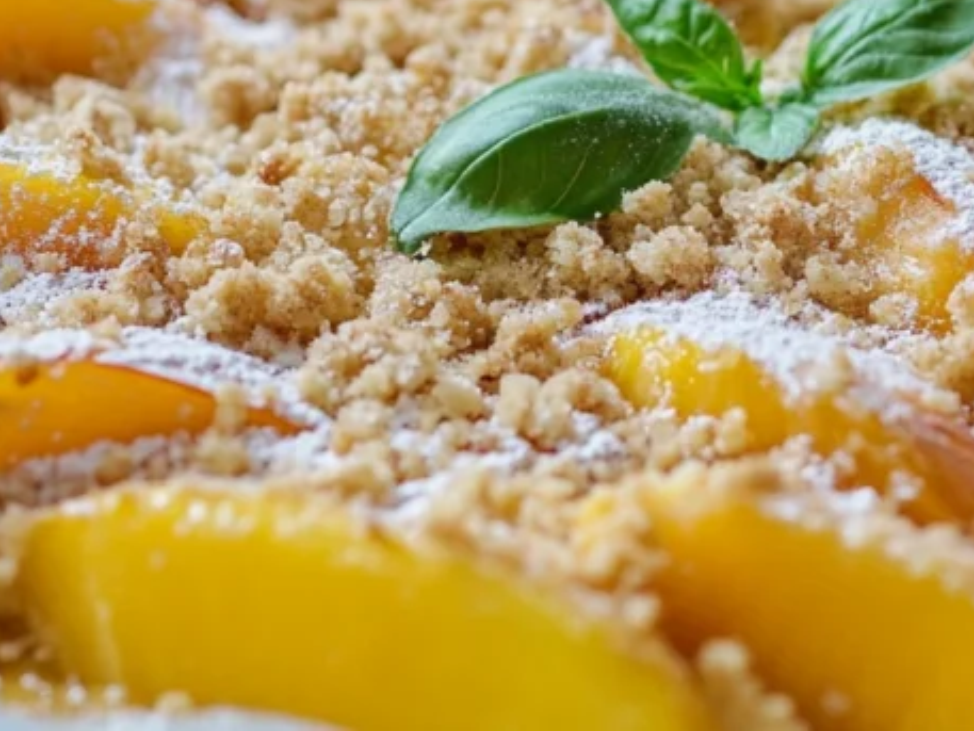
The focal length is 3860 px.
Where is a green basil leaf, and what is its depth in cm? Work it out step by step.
Position in the image: (546, 154)
Edges: (393, 205), (712, 109)
Size in pixels = √((712 - 393)² + (205 - 109)²) = 333 px
Real size ≈ 3.7 cm
Distance = focal length · real size / size in pixels = 3860 · 3.7 / 333 = 42.9 cm
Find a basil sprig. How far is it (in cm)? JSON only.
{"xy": [700, 88], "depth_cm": 44.8}
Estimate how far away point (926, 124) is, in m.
0.45
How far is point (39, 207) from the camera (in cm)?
42.8
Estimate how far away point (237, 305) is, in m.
0.42
